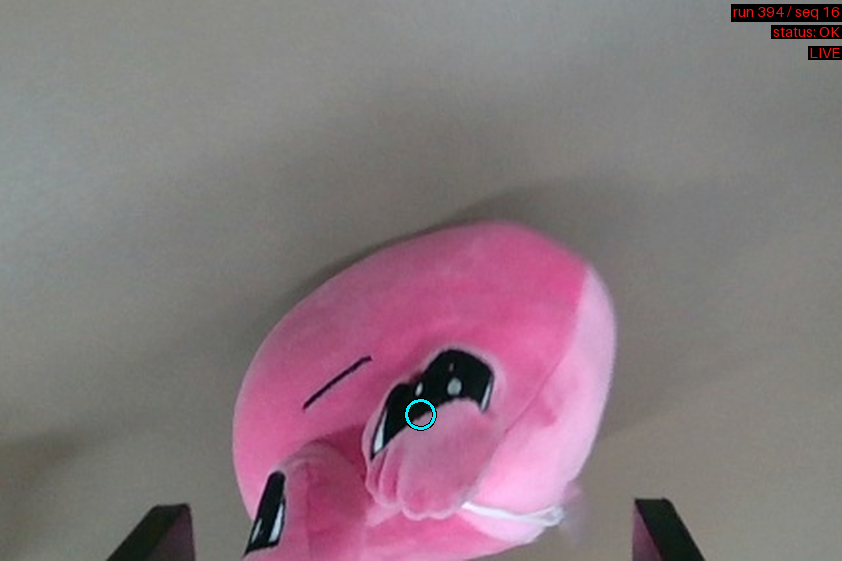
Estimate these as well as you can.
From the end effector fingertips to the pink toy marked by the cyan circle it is 6 centimeters.
